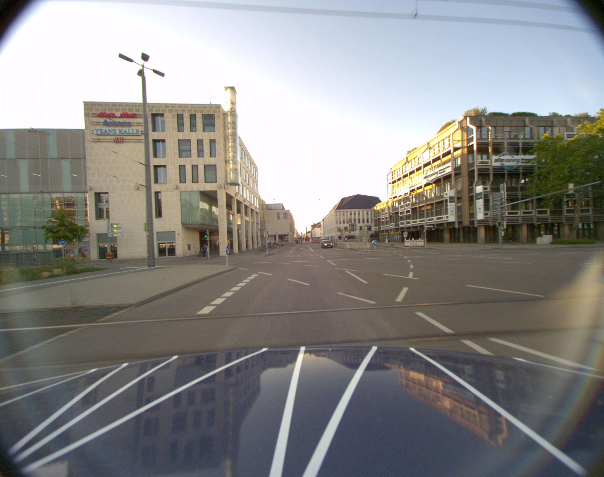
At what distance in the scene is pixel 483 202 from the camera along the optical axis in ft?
105

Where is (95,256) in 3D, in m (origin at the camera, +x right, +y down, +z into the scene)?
(-27.59, 2.09, 28.13)

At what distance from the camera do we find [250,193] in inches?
1768

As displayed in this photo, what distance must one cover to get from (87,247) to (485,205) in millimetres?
64214

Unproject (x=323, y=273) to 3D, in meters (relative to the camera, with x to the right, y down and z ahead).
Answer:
(0.97, 1.59, 10.25)

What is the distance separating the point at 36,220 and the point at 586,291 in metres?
48.2

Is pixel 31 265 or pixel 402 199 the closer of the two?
pixel 31 265

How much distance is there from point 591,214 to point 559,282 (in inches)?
1901

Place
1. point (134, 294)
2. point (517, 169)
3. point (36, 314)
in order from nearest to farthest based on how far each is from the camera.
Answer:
1. point (36, 314)
2. point (134, 294)
3. point (517, 169)

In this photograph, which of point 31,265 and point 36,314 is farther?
point 31,265

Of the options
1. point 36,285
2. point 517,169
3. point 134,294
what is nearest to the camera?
point 134,294

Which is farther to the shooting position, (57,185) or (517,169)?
(517,169)

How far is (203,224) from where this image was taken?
3050cm

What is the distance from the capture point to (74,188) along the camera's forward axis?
2809 centimetres

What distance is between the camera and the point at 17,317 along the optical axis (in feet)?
16.2

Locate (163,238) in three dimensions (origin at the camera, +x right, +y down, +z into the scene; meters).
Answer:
(-19.05, -0.34, 28.92)

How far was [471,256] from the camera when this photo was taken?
1608 centimetres

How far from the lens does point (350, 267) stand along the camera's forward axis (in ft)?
41.0

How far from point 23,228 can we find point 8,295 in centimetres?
3296

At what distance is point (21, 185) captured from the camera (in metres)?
27.6

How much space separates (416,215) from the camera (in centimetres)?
4984

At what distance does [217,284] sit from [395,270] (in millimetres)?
8257

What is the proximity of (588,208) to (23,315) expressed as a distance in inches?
2420
